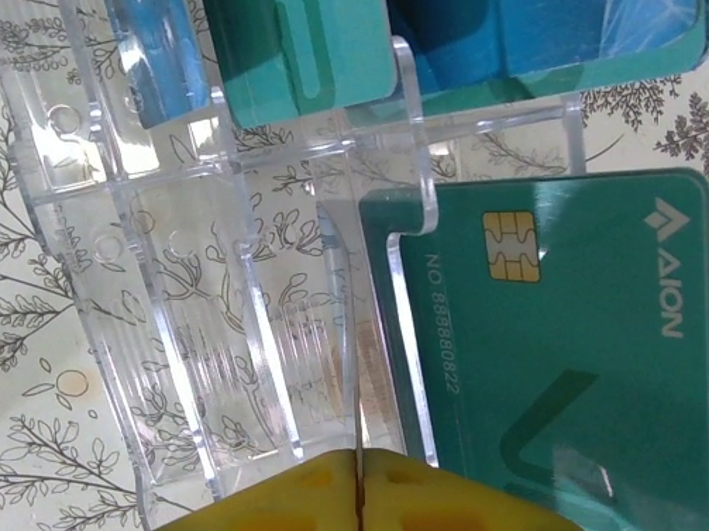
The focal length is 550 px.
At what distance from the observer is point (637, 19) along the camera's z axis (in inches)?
2.45

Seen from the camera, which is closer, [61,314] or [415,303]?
[415,303]

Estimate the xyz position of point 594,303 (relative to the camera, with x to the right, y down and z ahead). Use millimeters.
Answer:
(34, 5, 78)

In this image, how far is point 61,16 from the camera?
0.143 m

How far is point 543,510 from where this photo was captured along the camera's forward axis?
0.226 feet

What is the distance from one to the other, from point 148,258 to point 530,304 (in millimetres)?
117

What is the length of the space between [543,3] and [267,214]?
11.1 cm

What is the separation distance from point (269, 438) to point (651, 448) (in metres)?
0.130

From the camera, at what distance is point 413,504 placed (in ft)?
0.233

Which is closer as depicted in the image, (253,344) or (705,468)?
(705,468)

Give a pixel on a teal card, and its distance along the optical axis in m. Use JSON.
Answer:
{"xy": [560, 407], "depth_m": 0.087}

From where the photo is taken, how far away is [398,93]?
0.253 feet

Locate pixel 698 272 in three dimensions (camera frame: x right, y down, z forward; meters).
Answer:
(0.043, 0.001, 0.068)

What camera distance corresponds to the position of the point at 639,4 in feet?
0.202

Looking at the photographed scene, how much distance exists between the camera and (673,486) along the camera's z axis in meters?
0.078

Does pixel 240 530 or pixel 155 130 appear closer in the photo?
pixel 240 530

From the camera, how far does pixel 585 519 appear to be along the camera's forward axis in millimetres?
91
